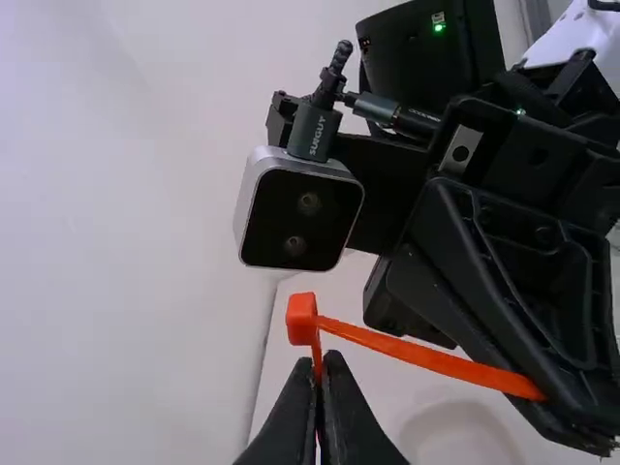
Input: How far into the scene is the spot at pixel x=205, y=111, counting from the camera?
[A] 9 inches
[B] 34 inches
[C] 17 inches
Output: B
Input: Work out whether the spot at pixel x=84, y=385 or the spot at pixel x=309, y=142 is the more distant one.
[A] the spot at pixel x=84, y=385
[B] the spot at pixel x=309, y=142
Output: A
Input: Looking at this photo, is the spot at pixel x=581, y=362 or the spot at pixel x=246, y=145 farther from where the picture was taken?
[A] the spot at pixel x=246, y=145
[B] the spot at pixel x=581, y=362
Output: A
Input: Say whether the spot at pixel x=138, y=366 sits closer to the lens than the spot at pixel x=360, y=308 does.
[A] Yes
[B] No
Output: A
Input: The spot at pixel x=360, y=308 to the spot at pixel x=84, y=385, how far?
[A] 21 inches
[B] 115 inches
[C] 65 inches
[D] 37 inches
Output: A
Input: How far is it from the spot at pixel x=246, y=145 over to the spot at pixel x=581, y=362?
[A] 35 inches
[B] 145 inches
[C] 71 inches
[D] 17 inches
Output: A
